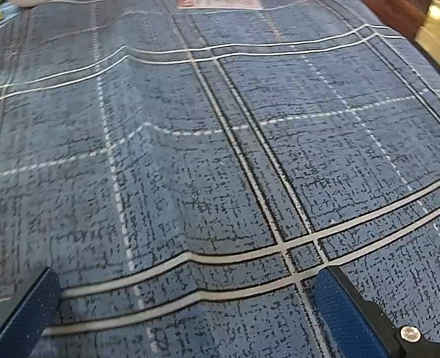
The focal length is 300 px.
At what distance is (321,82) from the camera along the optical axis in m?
0.20

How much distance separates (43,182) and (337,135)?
16.1 cm

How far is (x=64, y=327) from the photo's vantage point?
9.3 centimetres

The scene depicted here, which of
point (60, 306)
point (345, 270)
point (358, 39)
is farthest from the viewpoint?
point (358, 39)

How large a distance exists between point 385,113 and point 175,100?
0.14 metres

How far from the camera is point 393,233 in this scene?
129mm

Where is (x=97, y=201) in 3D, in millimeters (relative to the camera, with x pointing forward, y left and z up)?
(128, 55, -10)

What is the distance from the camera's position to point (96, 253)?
0.370 ft

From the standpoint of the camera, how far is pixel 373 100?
7.35 inches

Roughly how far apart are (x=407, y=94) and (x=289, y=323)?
187 mm

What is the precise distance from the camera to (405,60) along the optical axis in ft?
0.69

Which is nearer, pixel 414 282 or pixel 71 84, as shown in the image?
pixel 414 282

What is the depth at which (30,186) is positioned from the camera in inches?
5.03

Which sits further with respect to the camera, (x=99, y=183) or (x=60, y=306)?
(x=99, y=183)

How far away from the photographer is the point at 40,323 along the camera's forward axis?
81 millimetres

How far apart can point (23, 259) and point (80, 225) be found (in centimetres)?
3.0

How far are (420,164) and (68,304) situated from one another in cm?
19.7

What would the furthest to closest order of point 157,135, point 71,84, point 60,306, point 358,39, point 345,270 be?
1. point 358,39
2. point 71,84
3. point 157,135
4. point 345,270
5. point 60,306

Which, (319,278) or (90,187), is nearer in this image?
(319,278)

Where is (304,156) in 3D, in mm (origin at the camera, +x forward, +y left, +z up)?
(154, -44, 12)

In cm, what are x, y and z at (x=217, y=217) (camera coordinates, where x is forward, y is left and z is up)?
(12.7, 0.1, -1.6)

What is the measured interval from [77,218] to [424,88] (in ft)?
0.83

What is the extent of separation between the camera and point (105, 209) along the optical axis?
4.93 inches
